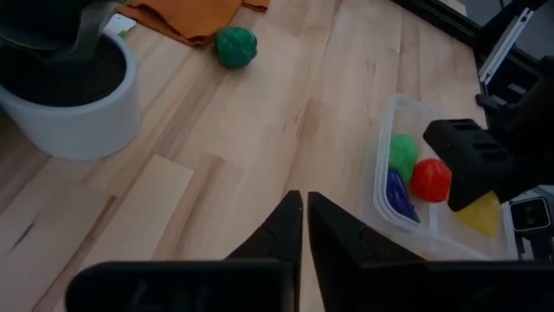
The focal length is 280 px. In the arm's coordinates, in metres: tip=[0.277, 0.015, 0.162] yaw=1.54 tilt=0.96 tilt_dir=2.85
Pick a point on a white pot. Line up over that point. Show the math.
White pot: pixel (83, 133)
Going straight down, the gripper lands at: (223, 279)
Offset right in the picture ≈ -0.127 m
Offset up in the picture ≈ 0.087 m
Picture right, in the arm's axes = (cos(yaw), sin(yaw)) = (cos(1.54), sin(1.54)) = (0.031, 1.000)
Picture up, in the arm's axes = (-sin(yaw), cos(yaw)) = (-1.000, 0.031)
Move = offset right × picture right + offset up × picture up = -0.127 × (0.031, 1.000) + 0.087 × (-1.000, 0.031) = (-0.091, -0.124) m
New position = tip + move = (0.277, 0.015) + (-0.091, -0.124) = (0.186, -0.109) m
Length of the move = √((-0.091)² + (-0.124)²) = 0.154 m
Lined up already (within 0.02 m)? 0.154 ≥ 0.02, so no
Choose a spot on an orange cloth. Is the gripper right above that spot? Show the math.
Orange cloth: pixel (187, 20)
Going straight down, the gripper lands at: (223, 279)
Offset right in the picture ≈ -0.085 m
Offset up in the picture ≈ 0.298 m
Picture right, in the arm's axes = (cos(yaw), sin(yaw)) = (cos(1.54), sin(1.54)) = (0.031, 1.000)
Picture up, in the arm's axes = (-sin(yaw), cos(yaw)) = (-1.000, 0.031)
Move = offset right × picture right + offset up × picture up = -0.085 × (0.031, 1.000) + 0.298 × (-1.000, 0.031) = (-0.301, -0.076) m
New position = tip + move = (0.277, 0.015) + (-0.301, -0.076) = (-0.024, -0.061) m
Length of the move = √((-0.301)² + (-0.076)²) = 0.310 m
Lined up (within 0.02 m)? 0.310 ≥ 0.02, so no
